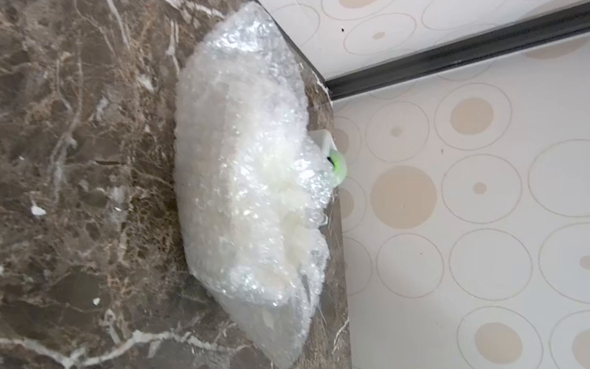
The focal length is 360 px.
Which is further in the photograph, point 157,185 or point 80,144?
point 157,185

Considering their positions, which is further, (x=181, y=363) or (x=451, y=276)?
(x=451, y=276)

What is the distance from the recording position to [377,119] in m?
0.719

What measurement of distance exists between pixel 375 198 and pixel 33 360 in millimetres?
621

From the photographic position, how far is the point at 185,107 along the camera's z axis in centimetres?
23.1

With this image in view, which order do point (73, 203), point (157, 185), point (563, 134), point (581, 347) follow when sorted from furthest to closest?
point (563, 134), point (581, 347), point (157, 185), point (73, 203)

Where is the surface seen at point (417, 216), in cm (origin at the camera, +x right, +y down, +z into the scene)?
(20.3, 5.5, 67.3)

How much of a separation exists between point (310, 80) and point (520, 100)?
1.064ft

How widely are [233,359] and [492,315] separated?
47.9cm

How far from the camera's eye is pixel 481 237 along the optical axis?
2.087 feet

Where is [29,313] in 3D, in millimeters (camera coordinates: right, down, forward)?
(-123, 56, 142)

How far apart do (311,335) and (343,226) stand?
282 mm

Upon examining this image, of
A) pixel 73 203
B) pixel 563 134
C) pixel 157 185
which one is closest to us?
pixel 73 203

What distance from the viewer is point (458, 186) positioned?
657 millimetres

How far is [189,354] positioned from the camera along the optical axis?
242 mm

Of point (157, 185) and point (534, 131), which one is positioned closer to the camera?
point (157, 185)

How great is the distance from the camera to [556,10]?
61.8 centimetres

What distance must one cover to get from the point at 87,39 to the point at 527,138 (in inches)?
25.08

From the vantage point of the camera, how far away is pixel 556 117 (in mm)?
624

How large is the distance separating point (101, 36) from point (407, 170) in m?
0.578

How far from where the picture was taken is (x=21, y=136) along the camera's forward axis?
0.149 meters

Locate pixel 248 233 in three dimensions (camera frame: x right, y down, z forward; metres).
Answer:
(-0.027, 0.026, 0.199)

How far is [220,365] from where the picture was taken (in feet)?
0.904
